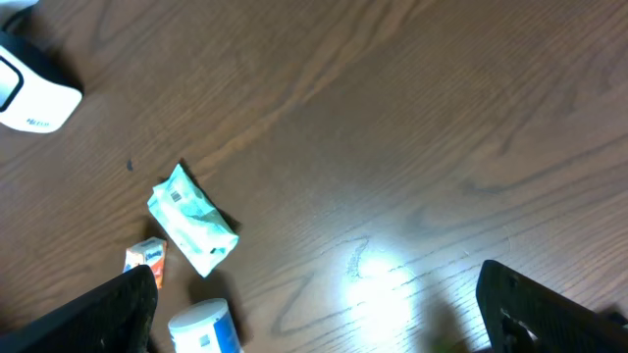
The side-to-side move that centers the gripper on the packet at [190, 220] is 0.157 meters to the left.
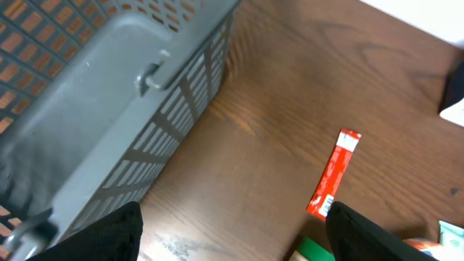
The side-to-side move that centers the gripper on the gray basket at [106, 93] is 0.210 meters to the left.
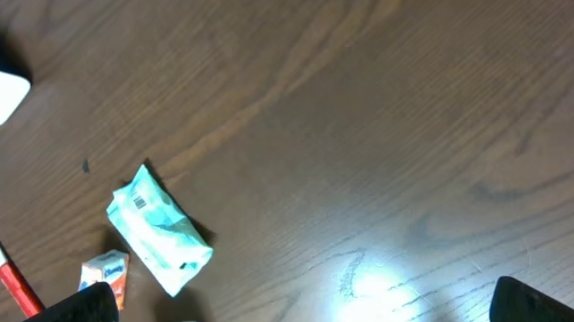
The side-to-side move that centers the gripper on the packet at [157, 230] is 0.157 meters to the left.
